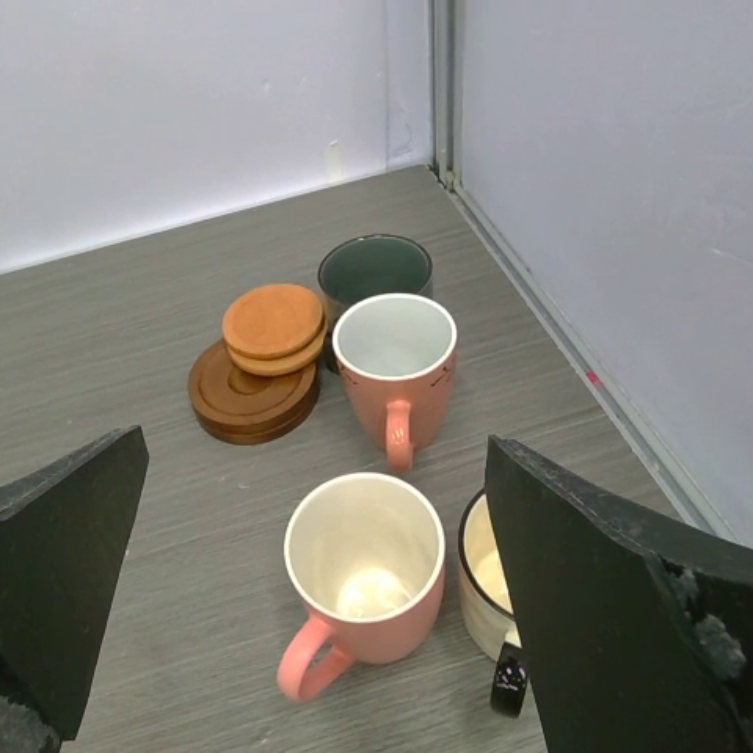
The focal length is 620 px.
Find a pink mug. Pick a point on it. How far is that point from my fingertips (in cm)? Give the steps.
Where the fingertips would meet: pixel (310, 450), depth ≈ 14.9 cm
Pink mug: pixel (363, 537), depth ≈ 36.3 cm
Ahead = object depth - fingertip depth = 36.3 - 14.9 = 21.4 cm
Right of the fingertips ≈ 2.7 cm
Down from the fingertips ≈ 7.7 cm
Total distance = √(ahead² + right² + down²) = √(21.4² + 2.7² + 7.7²) = 22.9 cm
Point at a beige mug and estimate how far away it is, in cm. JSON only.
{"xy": [485, 604], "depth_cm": 31.1}
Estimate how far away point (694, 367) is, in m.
0.419
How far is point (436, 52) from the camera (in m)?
0.674
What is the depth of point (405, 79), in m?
0.704
